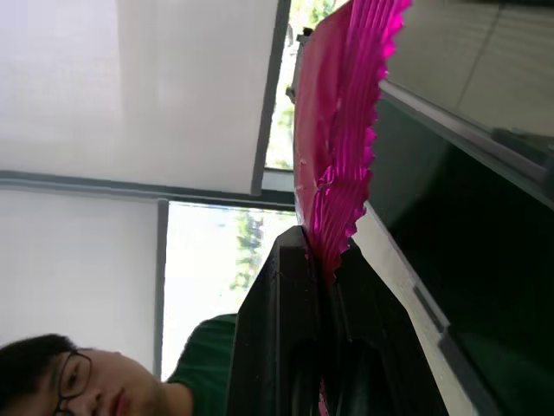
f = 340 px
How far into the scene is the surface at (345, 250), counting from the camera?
around 74 mm
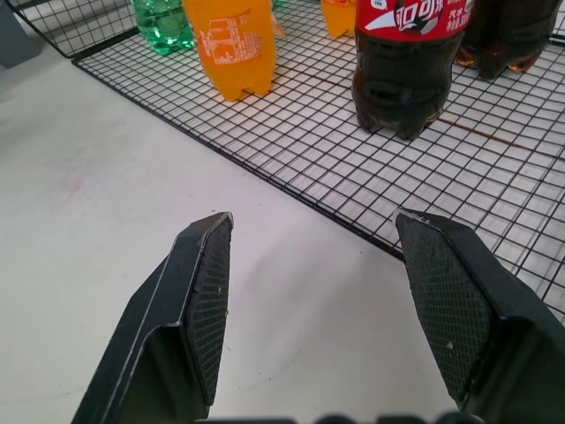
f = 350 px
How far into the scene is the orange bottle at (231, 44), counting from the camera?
around 254 mm
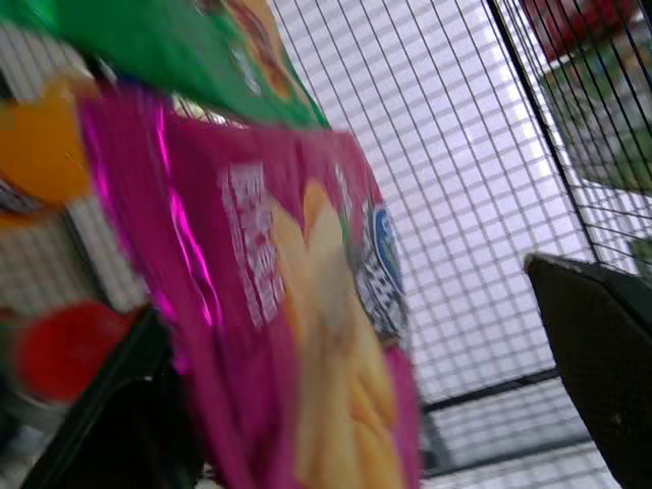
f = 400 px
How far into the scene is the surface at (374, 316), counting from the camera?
around 128 mm
